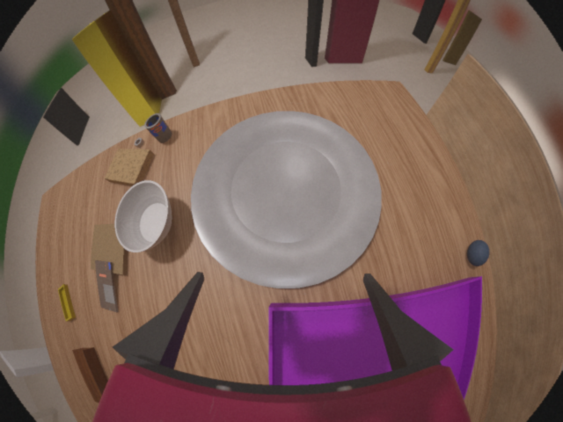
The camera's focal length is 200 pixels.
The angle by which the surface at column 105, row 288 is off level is 9 degrees.
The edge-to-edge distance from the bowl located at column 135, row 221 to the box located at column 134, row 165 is 38 millimeters.
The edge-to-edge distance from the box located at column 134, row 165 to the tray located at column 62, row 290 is 226 millimeters.
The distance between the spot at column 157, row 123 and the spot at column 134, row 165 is 77 millimeters.
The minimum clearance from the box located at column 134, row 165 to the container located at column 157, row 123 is 21 millimeters.
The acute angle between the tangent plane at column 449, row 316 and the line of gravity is 90 degrees.
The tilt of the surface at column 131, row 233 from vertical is 28 degrees.
